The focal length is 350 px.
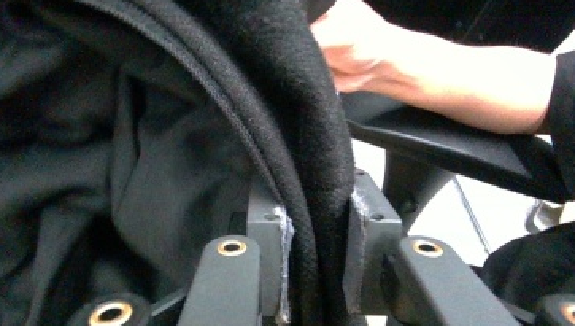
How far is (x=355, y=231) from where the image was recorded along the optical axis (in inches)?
3.14

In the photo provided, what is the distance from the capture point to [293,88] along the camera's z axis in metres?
0.08

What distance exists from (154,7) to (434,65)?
0.29m

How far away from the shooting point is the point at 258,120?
0.254ft

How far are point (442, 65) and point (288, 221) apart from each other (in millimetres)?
287

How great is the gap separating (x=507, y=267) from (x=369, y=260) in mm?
408

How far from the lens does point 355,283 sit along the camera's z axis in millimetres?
80

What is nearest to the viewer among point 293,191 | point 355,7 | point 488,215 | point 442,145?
point 293,191

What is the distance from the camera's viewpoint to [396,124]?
34.3cm

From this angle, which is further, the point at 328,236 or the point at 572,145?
the point at 572,145

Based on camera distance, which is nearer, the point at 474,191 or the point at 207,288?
the point at 207,288

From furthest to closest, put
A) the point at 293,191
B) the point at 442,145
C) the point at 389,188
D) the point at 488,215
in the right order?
the point at 488,215 → the point at 389,188 → the point at 442,145 → the point at 293,191

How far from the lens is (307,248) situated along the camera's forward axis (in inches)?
3.30

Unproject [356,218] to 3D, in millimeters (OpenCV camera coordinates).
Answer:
(16, 13, 79)

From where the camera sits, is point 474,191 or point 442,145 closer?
point 442,145

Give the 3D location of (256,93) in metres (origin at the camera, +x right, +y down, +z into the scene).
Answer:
(-0.007, -0.016, 0.081)

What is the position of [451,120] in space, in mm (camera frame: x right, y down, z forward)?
(171, -44, 364)

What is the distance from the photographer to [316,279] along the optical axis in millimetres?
88

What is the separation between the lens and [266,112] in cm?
7.9

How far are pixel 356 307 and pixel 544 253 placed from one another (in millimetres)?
408

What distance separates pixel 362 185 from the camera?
9.2cm

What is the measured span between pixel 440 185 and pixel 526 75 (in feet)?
0.47

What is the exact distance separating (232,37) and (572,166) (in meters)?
0.40
